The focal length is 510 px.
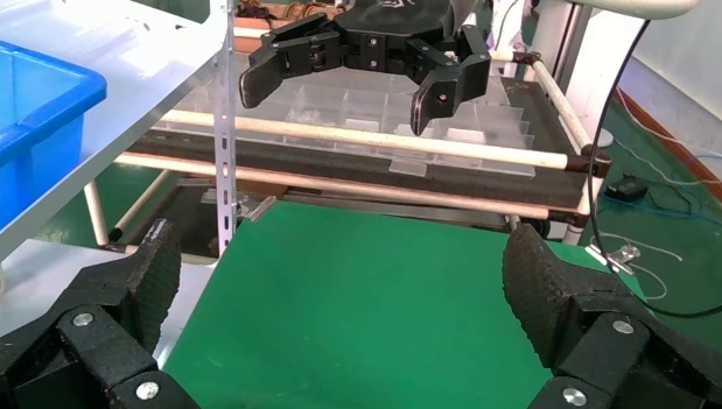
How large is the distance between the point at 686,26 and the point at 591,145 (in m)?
2.353

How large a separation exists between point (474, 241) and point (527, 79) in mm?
771

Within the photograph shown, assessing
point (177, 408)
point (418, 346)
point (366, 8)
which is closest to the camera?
point (177, 408)

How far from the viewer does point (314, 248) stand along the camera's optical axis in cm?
75.0

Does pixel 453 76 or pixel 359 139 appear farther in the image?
pixel 359 139

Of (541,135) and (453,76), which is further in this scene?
(541,135)

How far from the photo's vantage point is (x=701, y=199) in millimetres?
2471

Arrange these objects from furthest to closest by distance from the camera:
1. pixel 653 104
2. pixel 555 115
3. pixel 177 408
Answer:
1. pixel 653 104
2. pixel 555 115
3. pixel 177 408

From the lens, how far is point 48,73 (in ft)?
1.058

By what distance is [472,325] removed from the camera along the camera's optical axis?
25.83 inches

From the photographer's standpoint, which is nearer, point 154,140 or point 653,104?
point 154,140

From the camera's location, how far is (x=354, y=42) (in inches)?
12.83

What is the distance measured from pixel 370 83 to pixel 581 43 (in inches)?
31.15

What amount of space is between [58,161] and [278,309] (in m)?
0.372

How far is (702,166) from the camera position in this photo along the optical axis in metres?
2.576

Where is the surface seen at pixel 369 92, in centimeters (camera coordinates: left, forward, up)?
(-1.6, 119.4, 26.1)

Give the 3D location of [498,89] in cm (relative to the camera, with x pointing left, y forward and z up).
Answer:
(-33.8, 129.5, 28.6)

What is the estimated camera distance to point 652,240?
2.156 meters

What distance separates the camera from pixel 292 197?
3.310ft

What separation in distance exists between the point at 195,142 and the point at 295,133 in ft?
0.673

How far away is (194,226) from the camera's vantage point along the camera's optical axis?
51.24 inches

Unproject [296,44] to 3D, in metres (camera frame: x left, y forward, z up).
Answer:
(0.040, 0.314, 0.099)

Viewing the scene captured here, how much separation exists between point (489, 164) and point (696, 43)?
2358mm
